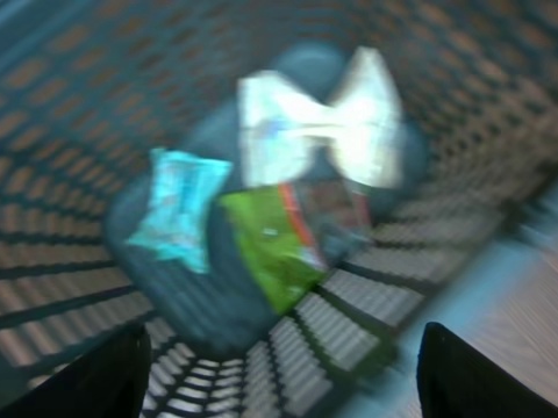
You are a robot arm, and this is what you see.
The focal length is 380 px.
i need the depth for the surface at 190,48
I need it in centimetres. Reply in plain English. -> Close to 31.8 centimetres.
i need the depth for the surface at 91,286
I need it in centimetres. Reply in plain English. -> Close to 33.1 centimetres.
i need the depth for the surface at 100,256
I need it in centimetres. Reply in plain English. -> Close to 39.0 centimetres.
